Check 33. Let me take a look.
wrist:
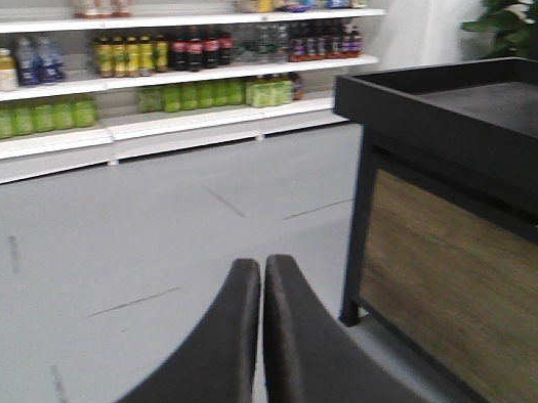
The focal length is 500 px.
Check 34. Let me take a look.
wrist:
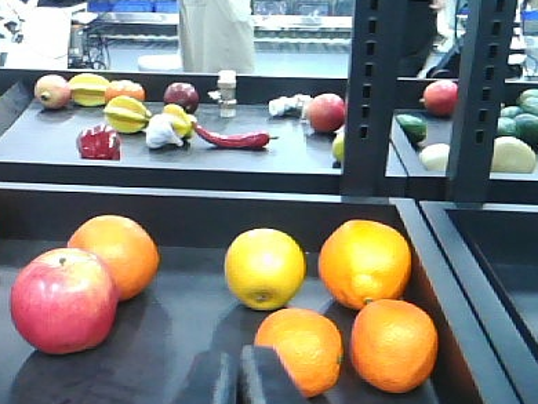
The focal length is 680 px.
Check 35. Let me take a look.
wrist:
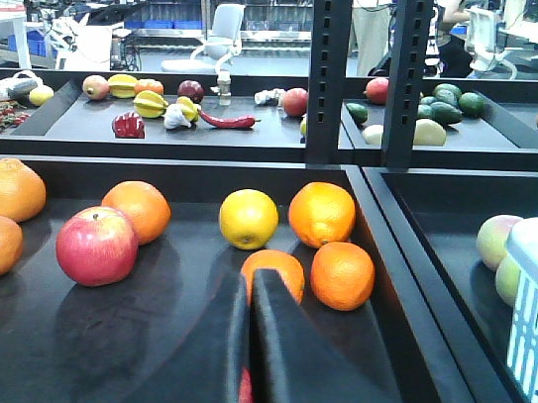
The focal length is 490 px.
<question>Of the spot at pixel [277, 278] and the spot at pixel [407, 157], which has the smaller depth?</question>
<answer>The spot at pixel [277, 278].</answer>
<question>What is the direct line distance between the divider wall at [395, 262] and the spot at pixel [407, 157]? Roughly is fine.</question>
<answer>My estimate is 0.3 m.</answer>
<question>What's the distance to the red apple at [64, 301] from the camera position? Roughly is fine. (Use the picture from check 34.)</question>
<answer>Close to 0.6 m.</answer>
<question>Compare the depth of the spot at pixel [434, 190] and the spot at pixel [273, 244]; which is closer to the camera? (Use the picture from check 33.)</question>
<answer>The spot at pixel [434, 190] is closer.</answer>
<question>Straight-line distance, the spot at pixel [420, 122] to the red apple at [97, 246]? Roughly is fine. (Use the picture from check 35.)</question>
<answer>About 0.8 m apart.</answer>
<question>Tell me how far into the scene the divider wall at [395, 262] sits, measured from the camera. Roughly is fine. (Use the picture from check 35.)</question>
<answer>The depth is 0.6 m.</answer>
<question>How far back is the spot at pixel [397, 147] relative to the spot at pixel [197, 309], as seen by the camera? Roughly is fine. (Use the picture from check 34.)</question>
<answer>0.3 m.</answer>
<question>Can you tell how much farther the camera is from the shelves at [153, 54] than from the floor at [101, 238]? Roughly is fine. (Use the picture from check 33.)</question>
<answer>0.8 m.</answer>
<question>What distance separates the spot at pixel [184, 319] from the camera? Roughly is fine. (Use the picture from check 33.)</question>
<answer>I'd say 1.6 m.</answer>
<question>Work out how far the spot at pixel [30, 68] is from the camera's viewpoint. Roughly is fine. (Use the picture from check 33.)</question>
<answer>The spot at pixel [30, 68] sits about 2.4 m away.</answer>
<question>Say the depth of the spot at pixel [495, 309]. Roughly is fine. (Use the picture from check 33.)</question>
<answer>Estimated at 1.1 m.</answer>
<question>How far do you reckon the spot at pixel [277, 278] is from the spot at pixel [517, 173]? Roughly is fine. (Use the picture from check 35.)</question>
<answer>Roughly 0.8 m in a straight line.</answer>
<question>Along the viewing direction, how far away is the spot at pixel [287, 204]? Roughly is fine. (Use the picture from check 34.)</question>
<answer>Around 0.8 m.</answer>
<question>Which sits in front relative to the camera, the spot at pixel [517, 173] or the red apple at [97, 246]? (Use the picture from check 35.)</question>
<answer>The red apple at [97, 246] is closest.</answer>
